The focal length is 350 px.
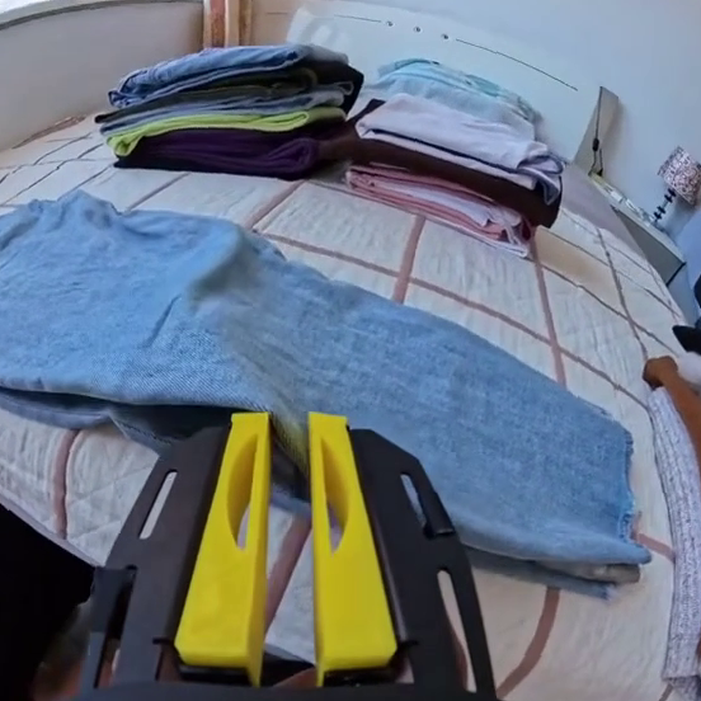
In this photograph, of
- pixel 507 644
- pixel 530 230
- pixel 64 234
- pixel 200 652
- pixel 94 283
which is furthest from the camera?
pixel 530 230

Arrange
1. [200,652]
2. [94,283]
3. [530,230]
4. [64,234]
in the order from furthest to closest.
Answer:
[530,230] > [64,234] > [94,283] > [200,652]

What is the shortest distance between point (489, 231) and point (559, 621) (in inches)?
20.31

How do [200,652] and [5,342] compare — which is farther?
[5,342]

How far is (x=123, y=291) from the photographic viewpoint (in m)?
0.298

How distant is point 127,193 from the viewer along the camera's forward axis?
493 mm

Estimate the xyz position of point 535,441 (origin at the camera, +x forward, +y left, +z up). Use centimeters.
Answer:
(26.7, -15.2, -6.4)

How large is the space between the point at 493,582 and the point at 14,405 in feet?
1.350

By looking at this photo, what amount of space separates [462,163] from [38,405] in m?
0.576

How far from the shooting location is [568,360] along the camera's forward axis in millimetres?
389

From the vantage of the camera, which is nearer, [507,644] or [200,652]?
[200,652]

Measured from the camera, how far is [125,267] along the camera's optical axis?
326 millimetres

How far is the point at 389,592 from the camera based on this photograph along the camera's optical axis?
2.39 inches

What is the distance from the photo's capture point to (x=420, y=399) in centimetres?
27.2

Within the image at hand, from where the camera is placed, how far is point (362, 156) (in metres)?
0.518

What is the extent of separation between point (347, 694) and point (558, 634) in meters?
0.259

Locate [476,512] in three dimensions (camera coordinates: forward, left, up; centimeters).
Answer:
(21.8, -8.9, -10.3)

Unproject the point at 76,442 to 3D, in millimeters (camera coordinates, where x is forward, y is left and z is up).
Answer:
(215, 210, -57)

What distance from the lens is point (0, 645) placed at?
167 mm

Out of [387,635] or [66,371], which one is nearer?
[387,635]

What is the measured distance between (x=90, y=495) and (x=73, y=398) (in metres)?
0.080

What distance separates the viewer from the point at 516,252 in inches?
21.31

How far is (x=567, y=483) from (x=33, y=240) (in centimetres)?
65.0
